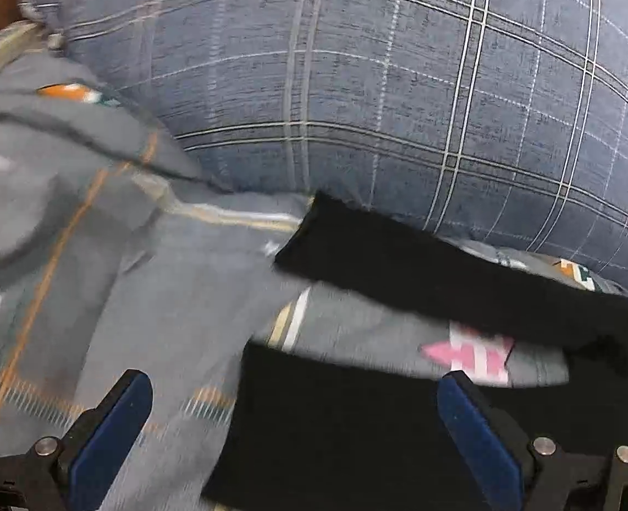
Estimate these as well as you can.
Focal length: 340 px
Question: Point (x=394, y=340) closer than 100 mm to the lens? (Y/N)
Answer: N.

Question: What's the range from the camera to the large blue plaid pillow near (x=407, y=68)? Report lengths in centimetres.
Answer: 27.1

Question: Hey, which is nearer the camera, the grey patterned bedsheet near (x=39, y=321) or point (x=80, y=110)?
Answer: grey patterned bedsheet near (x=39, y=321)

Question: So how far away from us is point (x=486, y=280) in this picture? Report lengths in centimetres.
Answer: 30.9

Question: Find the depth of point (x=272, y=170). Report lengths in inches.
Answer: 13.2

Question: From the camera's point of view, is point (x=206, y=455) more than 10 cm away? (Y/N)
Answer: Y.

